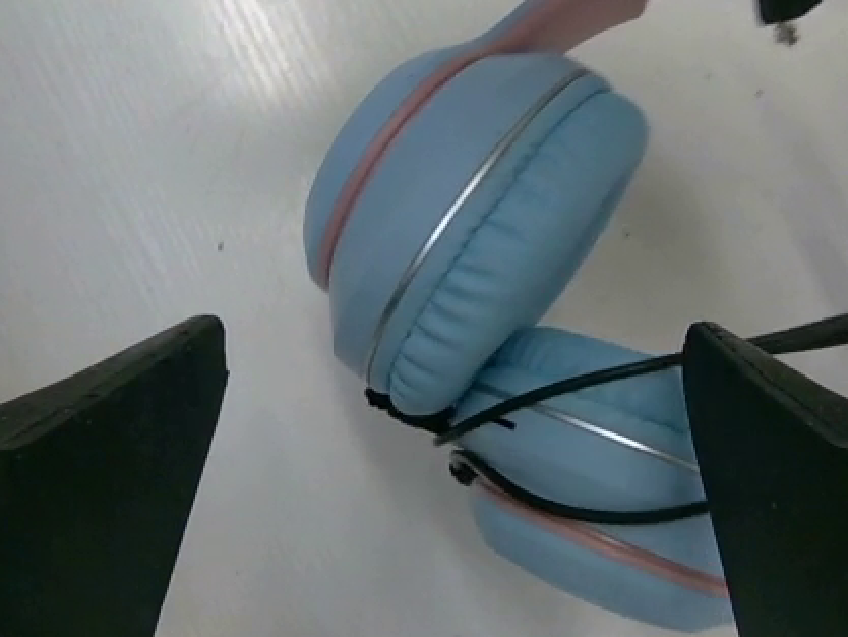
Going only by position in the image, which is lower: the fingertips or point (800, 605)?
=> Point (800, 605)
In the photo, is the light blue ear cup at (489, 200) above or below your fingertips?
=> Above
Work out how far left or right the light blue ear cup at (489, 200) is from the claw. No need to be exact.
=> Right by 7 millimetres
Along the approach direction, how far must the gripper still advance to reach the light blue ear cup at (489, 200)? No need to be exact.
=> 30 millimetres
